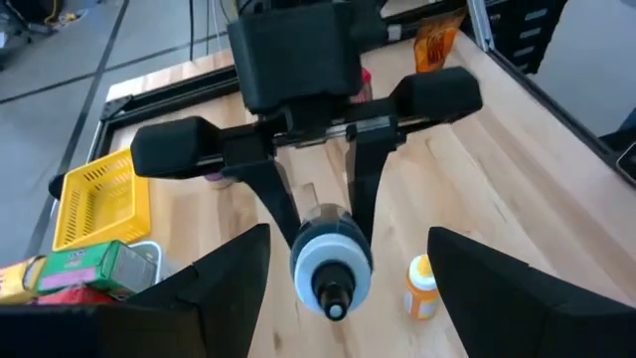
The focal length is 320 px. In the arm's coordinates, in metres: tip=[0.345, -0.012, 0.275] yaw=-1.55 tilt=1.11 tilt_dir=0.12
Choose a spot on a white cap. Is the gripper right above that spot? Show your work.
White cap: pixel (420, 271)
Spot straight below the gripper: (351, 241)
Gap right in the picture ~ 0.038 m
Gap up in the picture ~ 0.066 m (measured in the arm's xy plane; from this camera angle, the point appears below the landing spot)
Picture right, in the arm's axes = (cos(yaw), sin(yaw)) = (cos(-1.55), sin(-1.55)) = (0.021, -1.000)
Picture up, in the arm's axes = (-sin(yaw), cos(yaw)) = (1.000, 0.021)
Move = gap right * picture right + gap up * picture up = 0.038 * (0.021, -1.000) + 0.066 * (1.000, 0.021) = (0.067, -0.037) m
Target = tip + move = (0.345, -0.012) + (0.067, -0.037) = (0.412, -0.049) m
Length of the move = sqrt(0.067**2 + (-0.037)**2) = 0.077 m
Lined up (within 0.02 m)? 0.077 >= 0.02, so no
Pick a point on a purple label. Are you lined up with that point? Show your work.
Purple label: pixel (67, 278)
Spot straight below the gripper: (351, 241)
Gap right in the picture ~ -0.277 m
Gap up in the picture ~ 0.074 m (measured in the arm's xy plane; from this camera angle, the point appears below the landing spot)
Picture right, in the arm's axes = (cos(yaw), sin(yaw)) = (cos(-1.55), sin(-1.55)) = (0.021, -1.000)
Picture up, in the arm's axes = (-sin(yaw), cos(yaw)) = (1.000, 0.021)
Move = gap right * picture right + gap up * picture up = -0.277 * (0.021, -1.000) + 0.074 * (1.000, 0.021) = (0.068, 0.279) m
Target = tip + move = (0.345, -0.012) + (0.068, 0.279) = (0.413, 0.267) m
Length of the move = sqrt(0.068**2 + 0.279**2) = 0.287 m
Lined up (within 0.02 m)? 0.287 >= 0.02, so no
